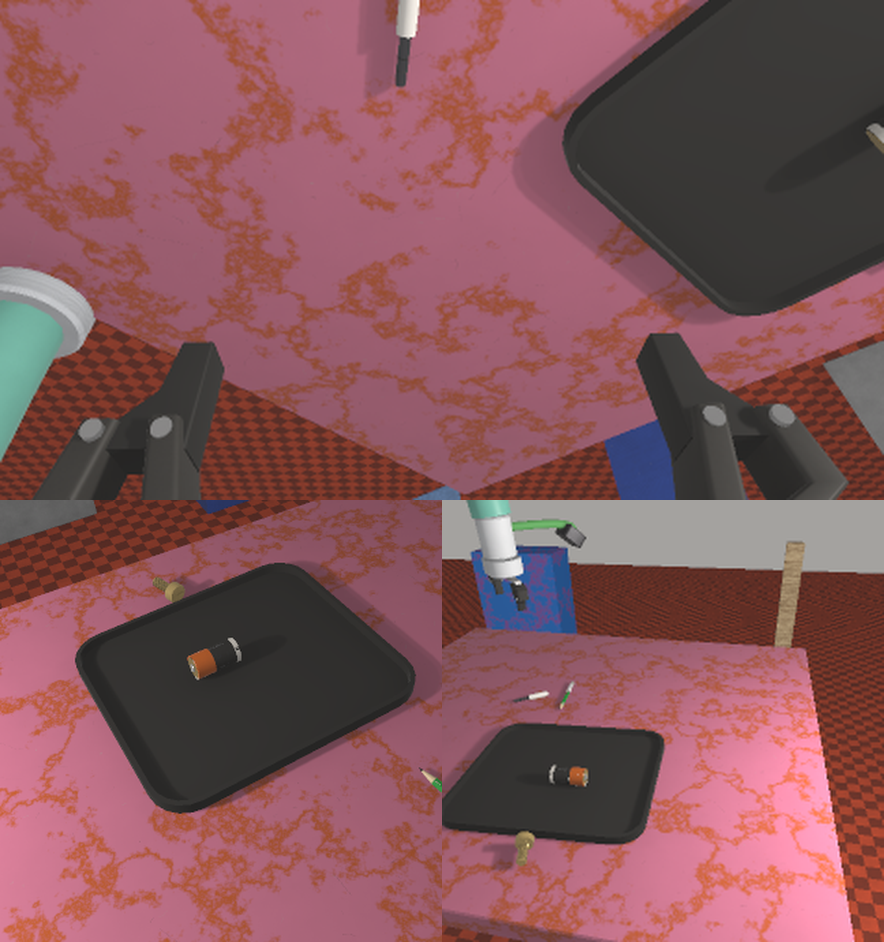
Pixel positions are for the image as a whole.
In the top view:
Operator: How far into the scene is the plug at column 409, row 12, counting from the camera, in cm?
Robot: The depth is 27.0 centimetres.
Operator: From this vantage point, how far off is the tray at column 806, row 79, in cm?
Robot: Its depth is about 32.0 centimetres.
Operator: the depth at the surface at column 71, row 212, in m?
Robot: Looks like 0.358 metres.
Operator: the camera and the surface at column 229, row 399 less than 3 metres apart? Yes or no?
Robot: yes
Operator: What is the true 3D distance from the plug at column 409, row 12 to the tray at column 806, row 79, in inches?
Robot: 8.9 inches
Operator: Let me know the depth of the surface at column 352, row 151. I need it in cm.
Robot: It's roughly 33.8 centimetres from the lens.
